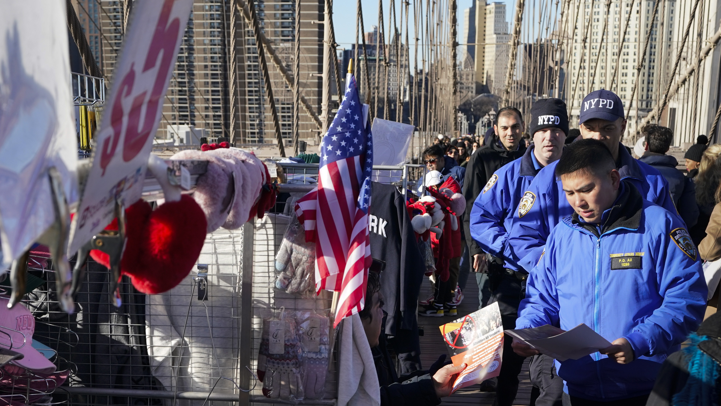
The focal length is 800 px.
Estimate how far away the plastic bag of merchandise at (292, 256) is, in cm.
286.1
